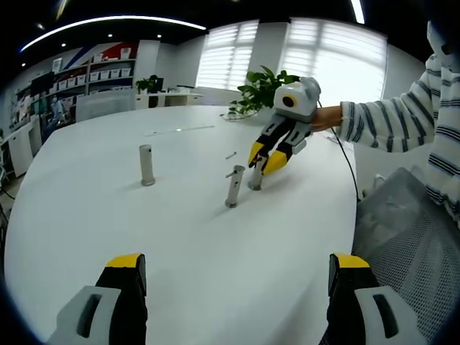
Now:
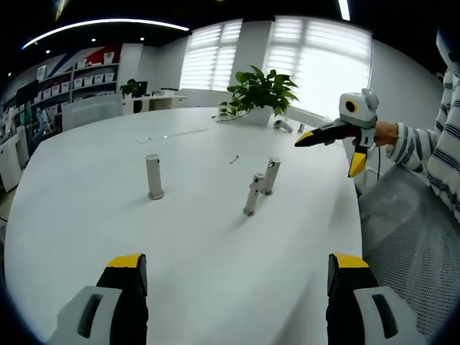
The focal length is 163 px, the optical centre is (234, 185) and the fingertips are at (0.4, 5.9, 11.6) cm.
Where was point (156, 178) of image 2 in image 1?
[148, 166]
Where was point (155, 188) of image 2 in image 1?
[146, 176]
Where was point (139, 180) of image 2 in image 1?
[135, 168]
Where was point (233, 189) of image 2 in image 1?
[222, 182]
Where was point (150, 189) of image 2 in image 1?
[143, 176]
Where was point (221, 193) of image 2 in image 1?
[209, 185]
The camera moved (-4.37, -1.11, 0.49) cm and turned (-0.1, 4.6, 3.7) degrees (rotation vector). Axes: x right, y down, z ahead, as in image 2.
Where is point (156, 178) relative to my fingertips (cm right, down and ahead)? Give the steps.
In image 1: (148, 166)
Lens distortion: too large to triangulate
Depth by eye ≈ 21.1 cm
Right of the camera ≈ -10.9 cm
Down from the camera ≈ -1.0 cm
Offset = (right, down, depth) − fingertips = (-10.9, -1.0, 21.1) − (0.4, 5.9, 11.6) = (-11.3, -6.9, 9.5) cm
If I closed now, would that point be between the fingertips? no
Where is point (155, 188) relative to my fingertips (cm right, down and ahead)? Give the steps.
In image 1: (146, 176)
Lens distortion: too large to triangulate
Depth by eye ≈ 21.7 cm
Right of the camera ≈ -11.5 cm
Down from the camera ≈ 0.5 cm
Offset = (right, down, depth) − fingertips = (-11.5, 0.5, 21.7) − (0.4, 5.9, 11.6) = (-11.9, -5.4, 10.1) cm
If I closed now, would that point be between the fingertips? no
